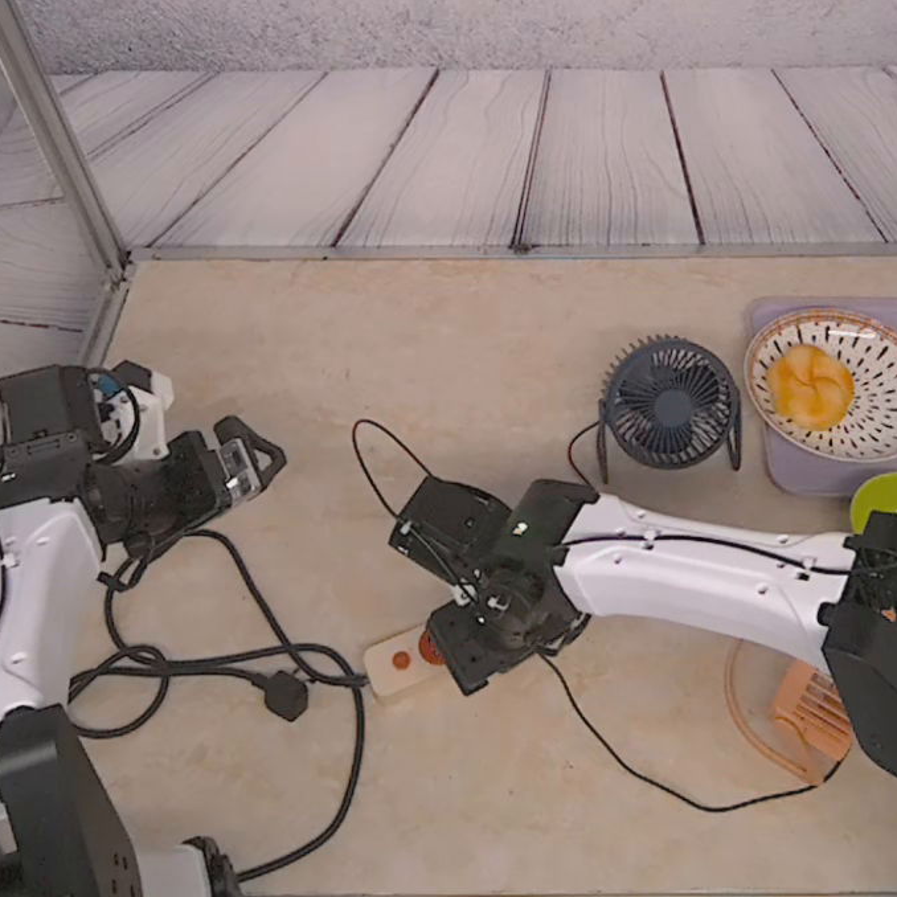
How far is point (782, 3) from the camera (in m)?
1.021
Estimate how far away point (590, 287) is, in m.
1.212
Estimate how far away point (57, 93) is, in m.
1.094
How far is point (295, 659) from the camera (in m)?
0.900
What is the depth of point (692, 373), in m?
0.970
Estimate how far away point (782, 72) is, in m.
1.079
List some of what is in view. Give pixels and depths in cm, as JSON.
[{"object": "dark grey desk fan", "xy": [695, 375], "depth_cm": 97.0}, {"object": "knotted bread roll", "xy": [811, 388], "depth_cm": 104.9}]
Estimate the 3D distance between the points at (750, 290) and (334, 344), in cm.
50.1
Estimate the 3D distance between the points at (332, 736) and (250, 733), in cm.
7.2
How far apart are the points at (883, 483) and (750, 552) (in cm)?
46.7
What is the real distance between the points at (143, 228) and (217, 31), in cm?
32.2
